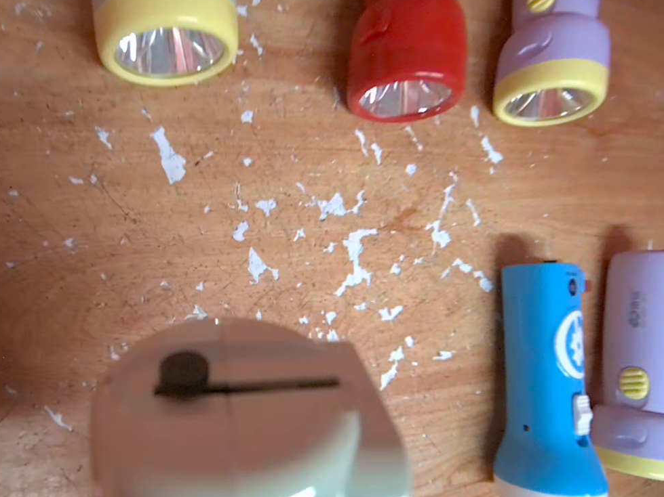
Q1. Point x=626, y=66 or point x=14, y=190, farther from camera? Return JSON.
A1. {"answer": "point x=626, y=66"}

Q2. please estimate depth for point x=65, y=244
Use cm. Roughly is fine. Return JSON.
A2. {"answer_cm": 14}

Q3. Depth-wise, which is further back, point x=370, y=197 or point x=639, y=72? Return JSON.
A3. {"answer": "point x=639, y=72"}

Q4. Give me the range from the camera to point x=81, y=371. Use cm. Roughly is fine. Return JSON.
A4. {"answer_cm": 15}

Q5. how far away is point x=14, y=190 from point x=639, y=72
Use cm. Roughly is fine. Return JSON.
A5. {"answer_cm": 38}

Q6. What's the camera depth reading for point x=18, y=161 (cm)? Roughly is fine. Return JSON.
A6. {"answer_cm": 14}

Q7. Estimate how far point x=81, y=371 lies from point x=65, y=244 in the physical scene. Use cm. Roughly is fine. Return JSON.
A7. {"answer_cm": 4}

